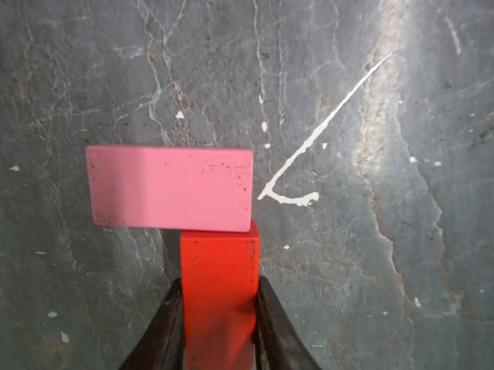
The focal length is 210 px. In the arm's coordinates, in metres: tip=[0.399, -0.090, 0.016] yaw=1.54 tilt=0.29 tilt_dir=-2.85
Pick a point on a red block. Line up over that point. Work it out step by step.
Red block: at (219, 256)
Going straight down, the gripper lands at: (221, 293)
Gap right in the image ≈ 0.001 m
Gap up in the image ≈ 0.027 m
Image right, in the arm's axes = (cos(yaw), sin(yaw)) = (cos(1.54), sin(1.54)) = (0.031, 1.000)
Image up, in the arm's axes = (-sin(yaw), cos(yaw)) = (-1.000, 0.031)
Move = gap right × image right + gap up × image up = 0.001 × (0.031, 1.000) + 0.027 × (-1.000, 0.031) = (-0.027, 0.002) m
New position = tip + move = (0.399, -0.090) + (-0.027, 0.002) = (0.372, -0.088) m
Length of the move = √((-0.027)² + 0.002²) = 0.027 m
Lined up before moving (within 0.02 m)? 0.027 ≥ 0.02, so no
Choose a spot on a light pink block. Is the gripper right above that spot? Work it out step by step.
Light pink block: at (170, 187)
Going straight down, the gripper lands at: (221, 293)
Gap right in the image ≈ -0.017 m
Gap up in the image ≈ 0.051 m
Image right, in the arm's axes = (cos(yaw), sin(yaw)) = (cos(1.54), sin(1.54)) = (0.031, 1.000)
Image up, in the arm's axes = (-sin(yaw), cos(yaw)) = (-1.000, 0.031)
Move = gap right × image right + gap up × image up = -0.017 × (0.031, 1.000) + 0.051 × (-1.000, 0.031) = (-0.052, -0.015) m
New position = tip + move = (0.399, -0.090) + (-0.052, -0.015) = (0.347, -0.105) m
Length of the move = √((-0.052)² + (-0.015)²) = 0.054 m
Lined up (within 0.02 m)? 0.054 ≥ 0.02, so no
